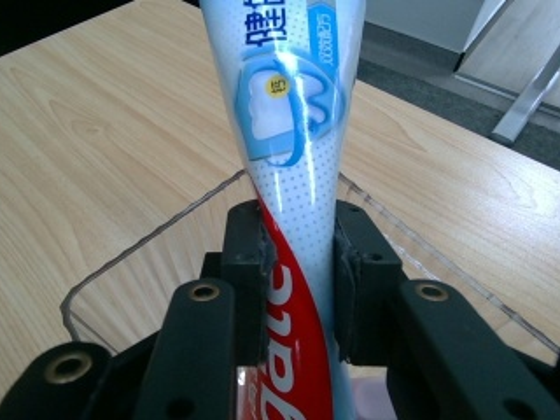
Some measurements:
**Question:** How far apart are the spot at <216, 231> and the toothpaste tube located at <293, 165> in real space, point to point? Roughly is fine.
**Answer:** Just about 168 mm.

**Question:** Can you estimate how far the spot at <387, 151> is from the spot at <478, 128>? Roughly is fine.
**Answer:** The distance is about 1101 mm.

**Question:** How far is the spot at <216, 231> from where the picture was taken? Roughly is fine.
**Answer:** The spot at <216, 231> sits about 244 mm away.

**Question:** From the camera, how far is the toothpaste tube located at <293, 165>? Roughly is fine.
**Answer:** Its depth is about 84 mm.

**Question:** depth of the spot at <359, 105>
Roughly is fine.
**Answer:** 329 mm, roughly.

**Question:** Let me know the depth of the spot at <478, 128>. Roughly is fine.
**Answer:** I'd estimate 1229 mm.

